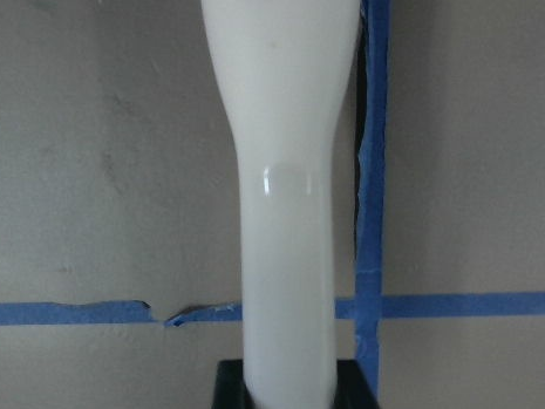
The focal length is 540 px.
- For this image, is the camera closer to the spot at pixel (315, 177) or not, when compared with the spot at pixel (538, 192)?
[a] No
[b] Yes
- b
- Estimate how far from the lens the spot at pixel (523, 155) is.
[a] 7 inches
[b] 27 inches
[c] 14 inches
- a
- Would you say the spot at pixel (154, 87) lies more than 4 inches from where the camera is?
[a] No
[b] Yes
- b
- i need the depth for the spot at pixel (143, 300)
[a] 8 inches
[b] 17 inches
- a
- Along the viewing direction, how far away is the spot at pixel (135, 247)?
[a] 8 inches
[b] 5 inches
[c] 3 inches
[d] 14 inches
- a
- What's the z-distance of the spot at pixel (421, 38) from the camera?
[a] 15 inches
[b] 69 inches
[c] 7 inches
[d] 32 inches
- c
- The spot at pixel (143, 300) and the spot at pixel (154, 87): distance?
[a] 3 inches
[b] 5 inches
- a
